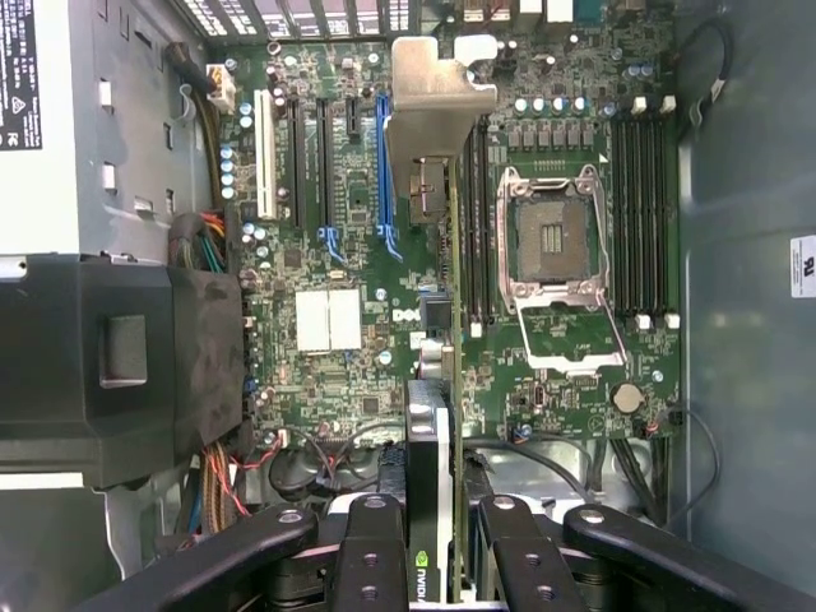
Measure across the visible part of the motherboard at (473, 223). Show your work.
Real size ~ 30.7 cm
Edges: (237, 229), (675, 218)
Size in pixels = sqrt((675 - 237)**2 + (229 - 218)**2) = 438 px
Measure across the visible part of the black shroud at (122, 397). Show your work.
Real size ~ 9.8 cm
Edges: (122, 263), (122, 482)
Size in pixels = 482 - 263 = 219 px
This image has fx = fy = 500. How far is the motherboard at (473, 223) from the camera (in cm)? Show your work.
Depth = focal length * real size / size in pixels = 500 * 30.7 / 438 = 35.0 cm
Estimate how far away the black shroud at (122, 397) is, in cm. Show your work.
Depth = focal length * real size / size in pixels = 500 * 9.8 / 219 = 22.4 cm
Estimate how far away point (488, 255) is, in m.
0.35
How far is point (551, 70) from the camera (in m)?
0.35
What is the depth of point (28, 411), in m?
0.21
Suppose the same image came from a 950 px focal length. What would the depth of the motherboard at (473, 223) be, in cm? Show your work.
Depth = focal length * real size / size in pixels = 950 * 30.7 / 438 = 66.6 cm
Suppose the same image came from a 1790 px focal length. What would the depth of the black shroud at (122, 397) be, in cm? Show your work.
Depth = focal length * real size / size in pixels = 1790 * 9.8 / 219 = 80.1 cm
